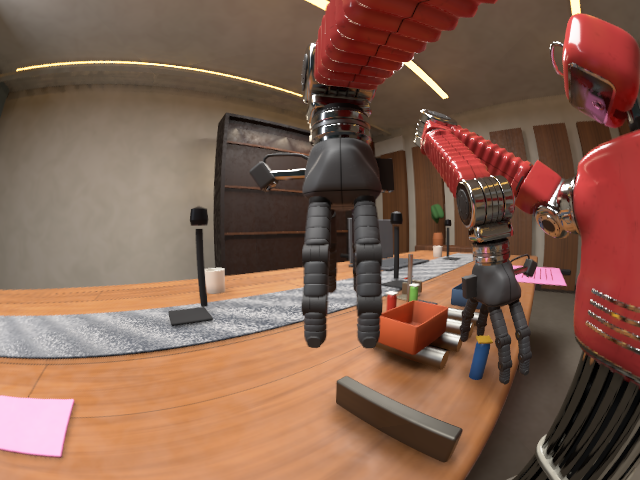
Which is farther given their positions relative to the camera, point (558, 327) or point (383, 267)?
point (558, 327)

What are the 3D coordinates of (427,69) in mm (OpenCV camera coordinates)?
(1530, -2427, 2634)

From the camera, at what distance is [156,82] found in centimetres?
252.2

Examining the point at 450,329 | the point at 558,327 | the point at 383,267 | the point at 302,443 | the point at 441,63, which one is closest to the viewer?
the point at 302,443

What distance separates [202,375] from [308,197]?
0.367 metres

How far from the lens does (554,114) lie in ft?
7.536

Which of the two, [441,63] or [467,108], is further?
[467,108]

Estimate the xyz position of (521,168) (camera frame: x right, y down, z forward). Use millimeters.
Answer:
(415, -147, 365)

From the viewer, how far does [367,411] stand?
0.809ft

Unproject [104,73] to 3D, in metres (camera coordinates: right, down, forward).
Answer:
(-3.006, -2.322, 1.845)

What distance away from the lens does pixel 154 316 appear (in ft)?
1.894

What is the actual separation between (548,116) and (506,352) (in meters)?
4.739

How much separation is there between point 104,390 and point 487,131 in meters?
5.142

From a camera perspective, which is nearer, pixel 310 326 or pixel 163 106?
pixel 310 326

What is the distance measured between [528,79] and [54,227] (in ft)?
23.254

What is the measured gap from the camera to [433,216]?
385.8 centimetres

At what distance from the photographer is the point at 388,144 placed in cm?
509.4

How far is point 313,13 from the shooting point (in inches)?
69.37

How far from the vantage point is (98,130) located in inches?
84.90

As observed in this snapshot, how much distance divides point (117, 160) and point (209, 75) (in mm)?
1738

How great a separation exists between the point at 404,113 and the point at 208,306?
4821 mm

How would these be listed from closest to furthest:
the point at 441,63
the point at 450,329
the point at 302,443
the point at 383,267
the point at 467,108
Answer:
the point at 302,443 < the point at 450,329 < the point at 383,267 < the point at 441,63 < the point at 467,108

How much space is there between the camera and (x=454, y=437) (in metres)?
0.158
